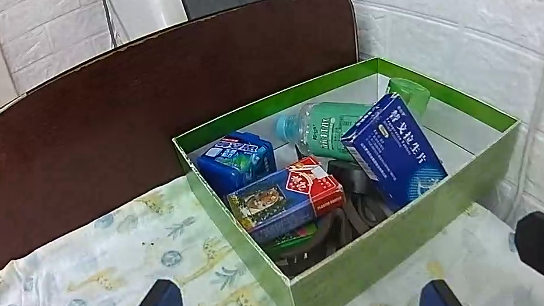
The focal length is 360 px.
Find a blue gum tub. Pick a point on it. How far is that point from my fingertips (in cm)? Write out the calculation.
Where the fingertips would meet: pixel (300, 288), depth ≈ 13.1 cm
Blue gum tub: pixel (237, 162), depth ≈ 30.8 cm
Ahead = object depth − fingertip depth = 30.8 − 13.1 = 17.7 cm
Right of the fingertips ≈ -5.5 cm
Down from the fingertips ≈ -6.3 cm
Total distance = √(ahead² + right² + down²) = √(17.7² + (-5.5)² + (-6.3)²) = 19.6 cm
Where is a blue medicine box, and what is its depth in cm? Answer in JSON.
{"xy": [394, 153], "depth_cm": 27.4}
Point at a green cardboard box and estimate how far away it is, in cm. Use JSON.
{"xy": [397, 258], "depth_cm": 27.0}
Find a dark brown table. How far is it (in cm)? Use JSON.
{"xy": [12, 188], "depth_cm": 23.8}
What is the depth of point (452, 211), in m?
0.292
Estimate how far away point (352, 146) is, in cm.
26.4
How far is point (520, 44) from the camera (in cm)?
27.2
